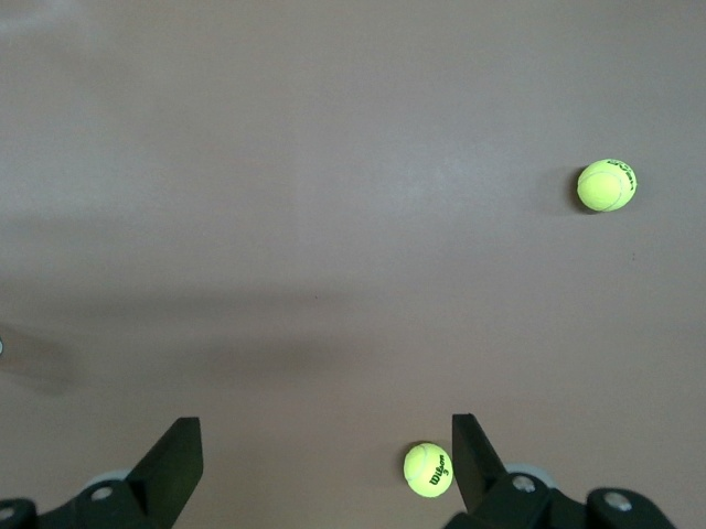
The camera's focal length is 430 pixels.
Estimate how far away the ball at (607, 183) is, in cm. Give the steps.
Physical span ~ 6.3 cm
Opposite edges: (607, 160), (607, 211)
Span in the image = 211 - 160 = 51 px
Distance = focal length * physical span / span in the image = 430 * 6.3 / 51 = 53.1 cm
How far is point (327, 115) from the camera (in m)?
0.58
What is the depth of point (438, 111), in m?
0.58
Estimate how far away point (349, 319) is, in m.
0.61
